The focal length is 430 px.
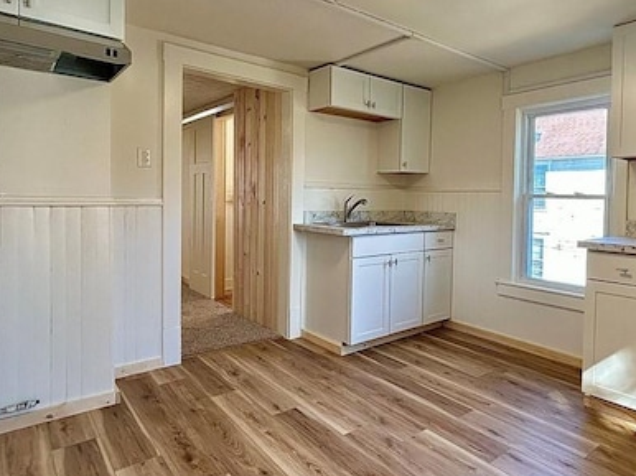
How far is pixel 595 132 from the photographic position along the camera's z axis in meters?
2.86

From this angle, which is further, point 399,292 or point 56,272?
point 399,292

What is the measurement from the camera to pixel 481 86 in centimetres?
356

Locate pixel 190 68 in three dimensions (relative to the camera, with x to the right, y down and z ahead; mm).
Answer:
(-881, -1224, 3170)

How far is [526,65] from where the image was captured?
10.4 feet

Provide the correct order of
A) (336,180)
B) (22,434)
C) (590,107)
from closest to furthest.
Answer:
(22,434)
(590,107)
(336,180)

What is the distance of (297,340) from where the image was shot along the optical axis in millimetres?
3781

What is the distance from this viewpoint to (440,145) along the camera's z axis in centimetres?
399

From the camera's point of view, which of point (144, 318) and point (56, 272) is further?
point (144, 318)

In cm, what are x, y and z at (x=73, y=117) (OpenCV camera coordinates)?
(-126, -65, 245)

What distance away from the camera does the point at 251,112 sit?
420 centimetres

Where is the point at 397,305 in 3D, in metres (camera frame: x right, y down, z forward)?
(0.69, 0.55, 3.56)

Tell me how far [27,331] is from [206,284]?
10.2 ft

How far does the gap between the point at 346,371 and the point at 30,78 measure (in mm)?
2491

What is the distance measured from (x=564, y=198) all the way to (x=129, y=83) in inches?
126

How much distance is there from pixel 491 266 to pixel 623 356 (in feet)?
4.75

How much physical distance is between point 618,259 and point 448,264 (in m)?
1.78

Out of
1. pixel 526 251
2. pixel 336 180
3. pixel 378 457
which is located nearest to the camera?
pixel 378 457

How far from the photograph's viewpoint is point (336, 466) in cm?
198

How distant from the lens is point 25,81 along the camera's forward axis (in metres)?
2.33

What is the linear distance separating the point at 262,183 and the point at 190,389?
1.88 metres

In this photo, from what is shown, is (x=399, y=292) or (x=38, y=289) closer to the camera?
(x=38, y=289)

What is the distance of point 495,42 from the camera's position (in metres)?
2.79
